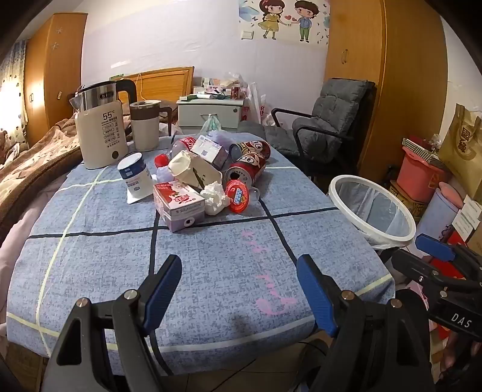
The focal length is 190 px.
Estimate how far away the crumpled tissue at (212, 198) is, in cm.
26.6
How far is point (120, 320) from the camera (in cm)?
5.2
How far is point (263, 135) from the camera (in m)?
0.82
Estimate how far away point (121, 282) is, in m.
0.16
